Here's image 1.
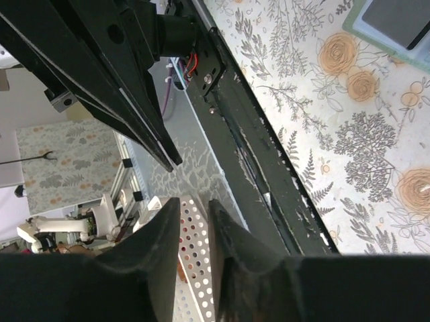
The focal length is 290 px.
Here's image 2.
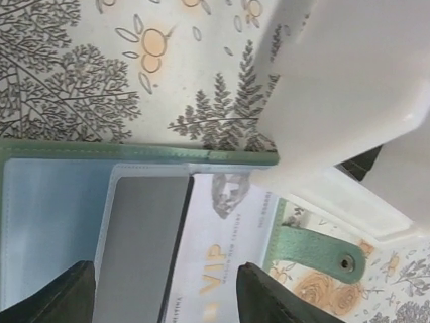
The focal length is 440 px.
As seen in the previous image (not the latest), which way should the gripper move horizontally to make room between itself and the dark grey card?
left
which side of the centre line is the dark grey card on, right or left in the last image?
left
